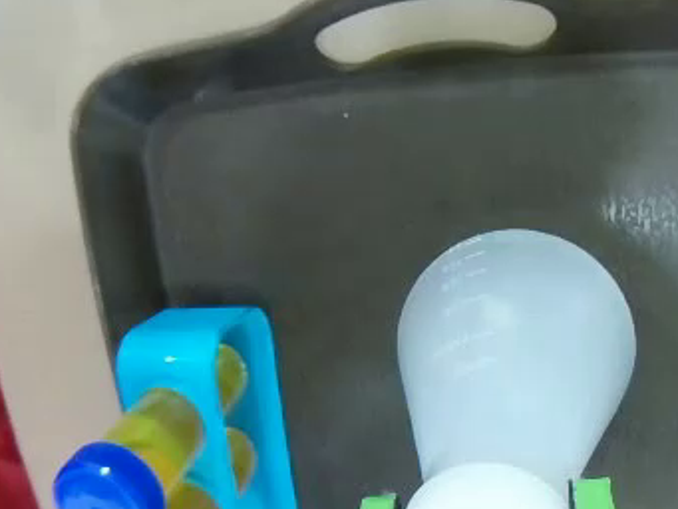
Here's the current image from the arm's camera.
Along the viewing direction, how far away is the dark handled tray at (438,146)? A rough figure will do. 27cm
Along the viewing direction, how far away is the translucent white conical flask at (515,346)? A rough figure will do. 19cm
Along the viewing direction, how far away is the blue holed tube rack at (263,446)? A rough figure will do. 28cm
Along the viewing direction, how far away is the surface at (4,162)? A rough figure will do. 32cm
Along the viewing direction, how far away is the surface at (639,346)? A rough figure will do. 26cm
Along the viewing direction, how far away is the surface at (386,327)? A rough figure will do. 28cm
